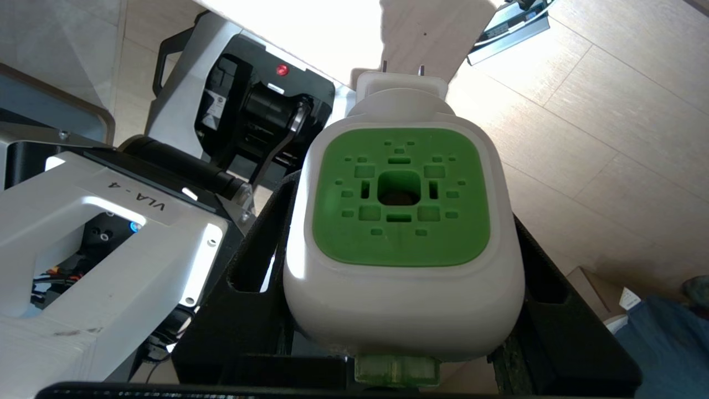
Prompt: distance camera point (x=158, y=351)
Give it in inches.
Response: 18.5

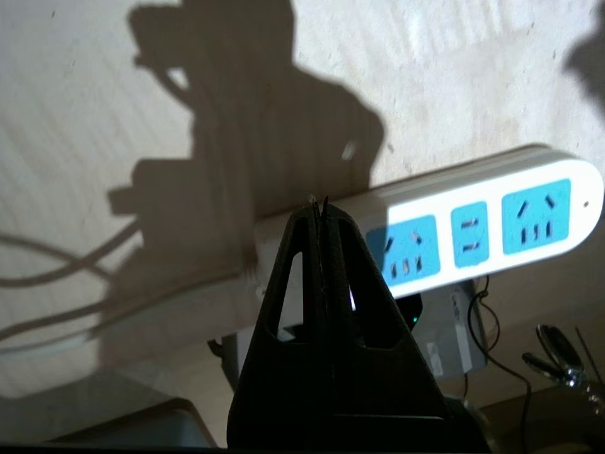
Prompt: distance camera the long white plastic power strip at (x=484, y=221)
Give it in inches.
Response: 8.1

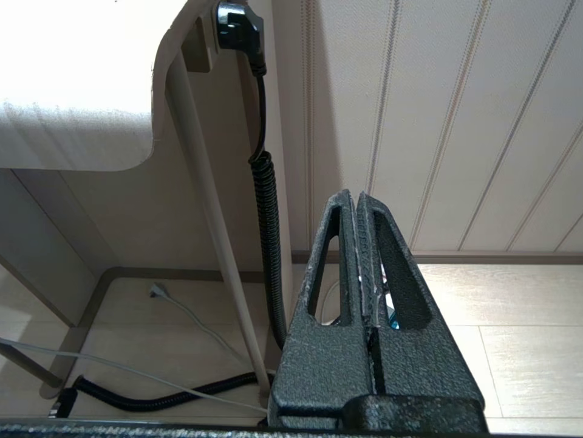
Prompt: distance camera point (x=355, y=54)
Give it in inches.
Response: 26.3

